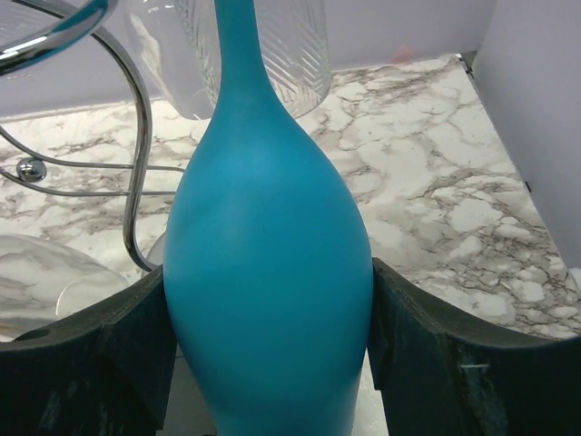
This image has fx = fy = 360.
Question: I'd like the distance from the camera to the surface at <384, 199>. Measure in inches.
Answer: 16.7

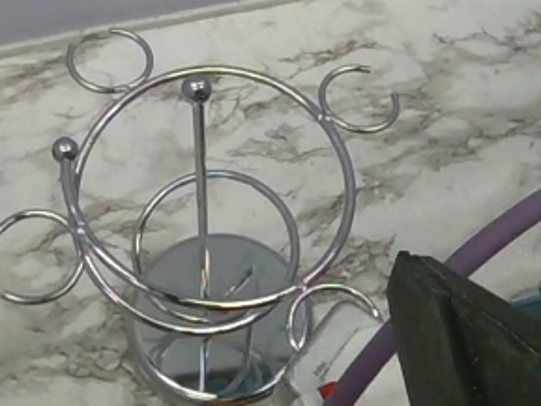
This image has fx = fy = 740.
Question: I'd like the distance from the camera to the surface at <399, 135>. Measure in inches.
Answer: 27.4

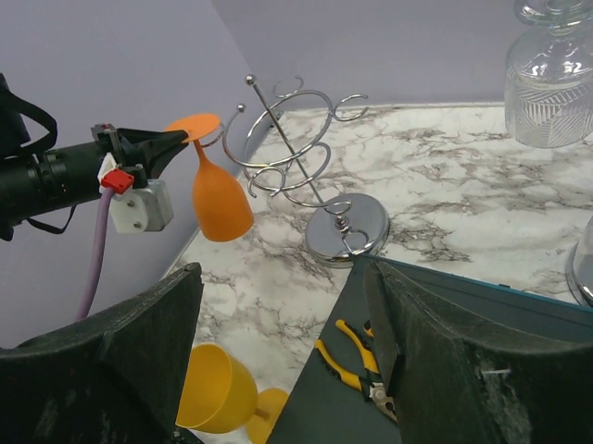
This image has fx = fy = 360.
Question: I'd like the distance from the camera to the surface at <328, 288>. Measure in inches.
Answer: 22.7

